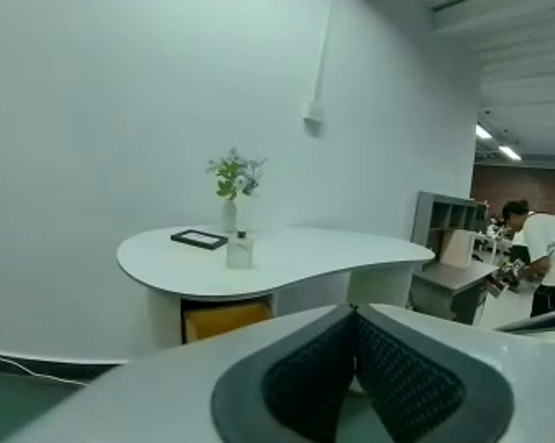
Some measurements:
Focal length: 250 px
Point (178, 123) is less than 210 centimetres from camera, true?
Yes.
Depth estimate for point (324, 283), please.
About 137.4 centimetres.
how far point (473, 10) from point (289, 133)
About 169.0 centimetres.
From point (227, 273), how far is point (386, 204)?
About 120.4 centimetres.
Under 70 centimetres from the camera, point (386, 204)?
No.
